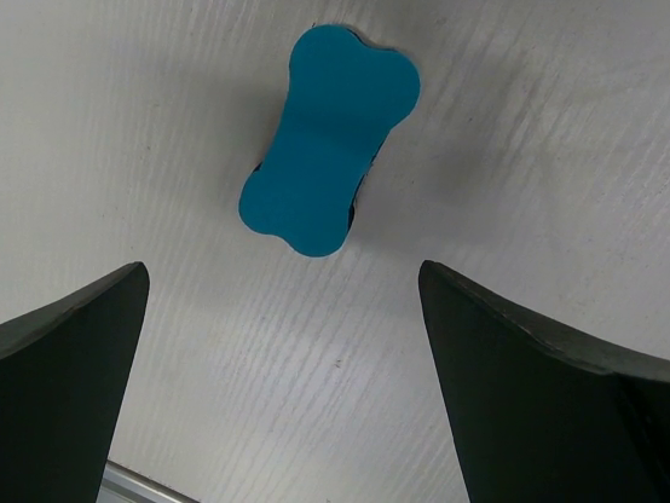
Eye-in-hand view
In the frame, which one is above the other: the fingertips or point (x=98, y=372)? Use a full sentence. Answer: The fingertips appear above point (x=98, y=372) in the frame.
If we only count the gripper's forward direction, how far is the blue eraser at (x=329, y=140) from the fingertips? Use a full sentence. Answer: Looking down the gripper's axis, the fingertips are behind the blue eraser at (x=329, y=140) by 3.3 centimetres.
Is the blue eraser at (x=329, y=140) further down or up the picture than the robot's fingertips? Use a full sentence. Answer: In the picture, the blue eraser at (x=329, y=140) appears further up.
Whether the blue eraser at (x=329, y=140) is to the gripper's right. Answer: Yes
